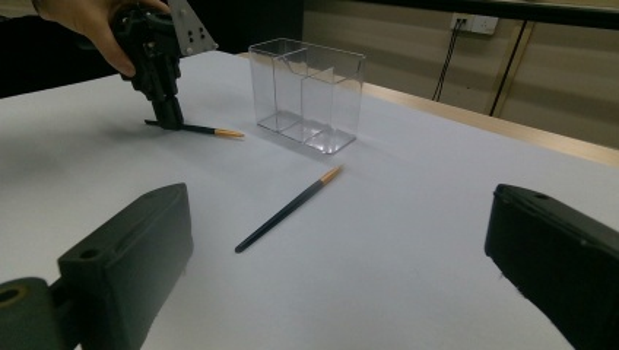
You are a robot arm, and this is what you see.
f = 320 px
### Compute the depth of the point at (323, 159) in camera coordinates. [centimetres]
35.2

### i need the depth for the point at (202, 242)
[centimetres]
25.3

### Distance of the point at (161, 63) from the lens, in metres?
0.371

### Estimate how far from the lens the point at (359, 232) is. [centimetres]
26.3

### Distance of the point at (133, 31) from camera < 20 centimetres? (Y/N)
N

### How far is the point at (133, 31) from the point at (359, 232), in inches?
11.8

